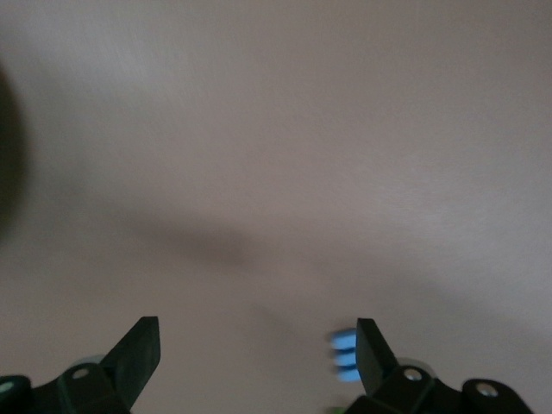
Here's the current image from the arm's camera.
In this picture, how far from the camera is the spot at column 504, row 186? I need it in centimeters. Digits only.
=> 24.0
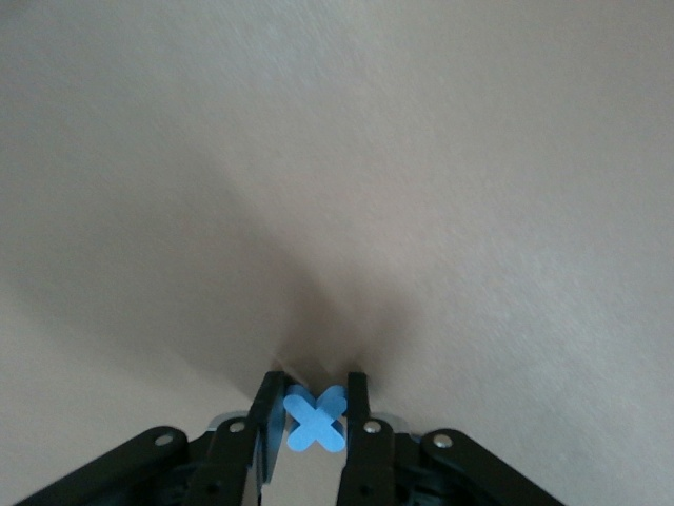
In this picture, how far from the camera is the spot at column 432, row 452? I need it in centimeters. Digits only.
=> 10.6
